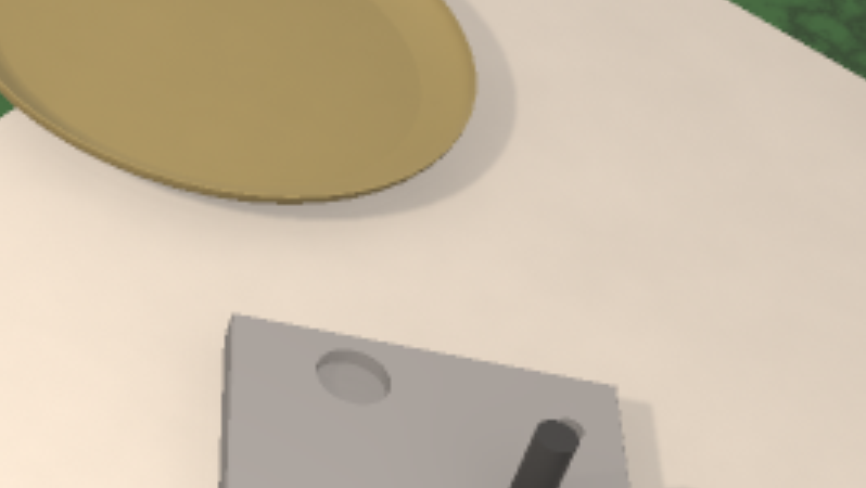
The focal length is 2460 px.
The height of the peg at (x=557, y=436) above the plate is 0.025 m.
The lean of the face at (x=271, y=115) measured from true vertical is 90 degrees.
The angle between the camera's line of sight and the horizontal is 38 degrees.
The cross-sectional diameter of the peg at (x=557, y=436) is 0.013 m.
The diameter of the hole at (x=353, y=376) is 0.022 m.
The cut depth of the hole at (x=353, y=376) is 0.005 m.
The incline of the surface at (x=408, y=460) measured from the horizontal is 0 degrees.
